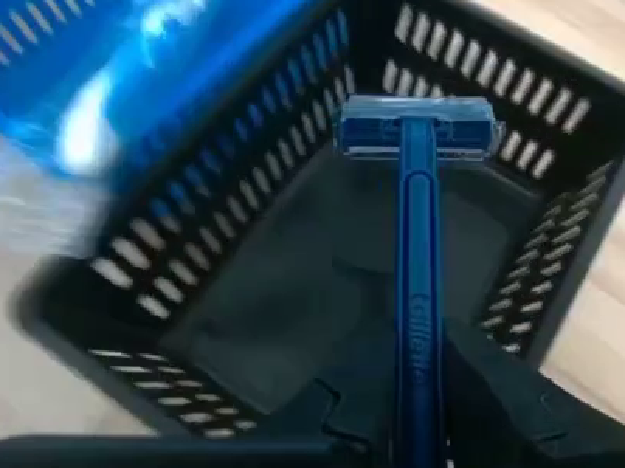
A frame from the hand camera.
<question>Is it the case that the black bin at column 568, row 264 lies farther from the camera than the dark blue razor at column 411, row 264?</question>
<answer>Yes.</answer>
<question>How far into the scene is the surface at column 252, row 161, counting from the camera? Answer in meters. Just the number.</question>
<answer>0.173</answer>
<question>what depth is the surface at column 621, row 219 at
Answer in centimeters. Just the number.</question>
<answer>19.1</answer>
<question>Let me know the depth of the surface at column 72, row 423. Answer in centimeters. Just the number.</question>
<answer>16.7</answer>
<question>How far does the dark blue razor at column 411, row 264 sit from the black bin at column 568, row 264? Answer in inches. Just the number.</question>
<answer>2.2</answer>
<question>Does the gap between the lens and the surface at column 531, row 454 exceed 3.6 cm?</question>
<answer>Yes.</answer>
